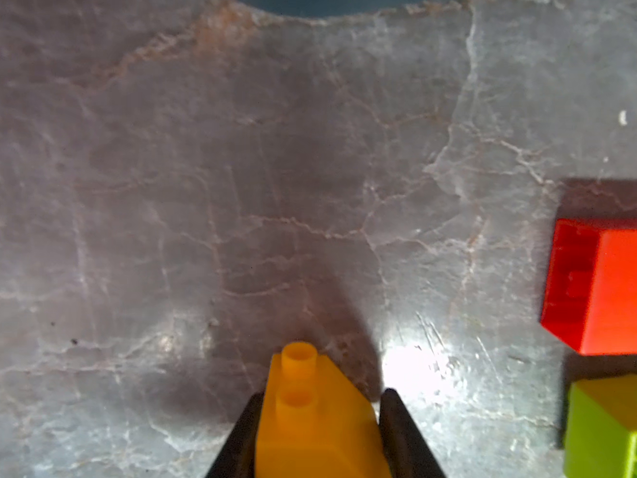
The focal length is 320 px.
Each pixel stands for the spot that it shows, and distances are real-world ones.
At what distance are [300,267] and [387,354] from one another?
0.04 metres

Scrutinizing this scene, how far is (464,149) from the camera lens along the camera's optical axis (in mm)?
86

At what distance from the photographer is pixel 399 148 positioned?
0.09 m

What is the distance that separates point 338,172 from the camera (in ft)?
0.28

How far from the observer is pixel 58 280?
0.292 ft

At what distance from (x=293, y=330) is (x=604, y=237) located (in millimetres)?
83

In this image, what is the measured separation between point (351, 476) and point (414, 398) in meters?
0.04

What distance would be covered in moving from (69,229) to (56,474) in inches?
2.86

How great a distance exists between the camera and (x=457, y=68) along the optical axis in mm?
82

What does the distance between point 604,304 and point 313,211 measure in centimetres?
7.9

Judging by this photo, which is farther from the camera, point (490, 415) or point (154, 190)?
point (490, 415)

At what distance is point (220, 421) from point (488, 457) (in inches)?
3.49

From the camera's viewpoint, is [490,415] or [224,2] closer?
[224,2]

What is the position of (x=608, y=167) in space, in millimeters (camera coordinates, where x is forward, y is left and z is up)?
(90, -82, 19)

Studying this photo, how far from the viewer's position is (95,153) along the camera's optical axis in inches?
3.23

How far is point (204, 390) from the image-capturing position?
0.10 metres

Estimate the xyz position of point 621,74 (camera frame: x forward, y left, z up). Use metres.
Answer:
(0.084, -0.081, 0.041)

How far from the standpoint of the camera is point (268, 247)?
3.55 inches

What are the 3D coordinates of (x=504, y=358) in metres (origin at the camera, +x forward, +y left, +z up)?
(0.102, -0.058, -0.034)

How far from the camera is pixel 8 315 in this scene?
91mm
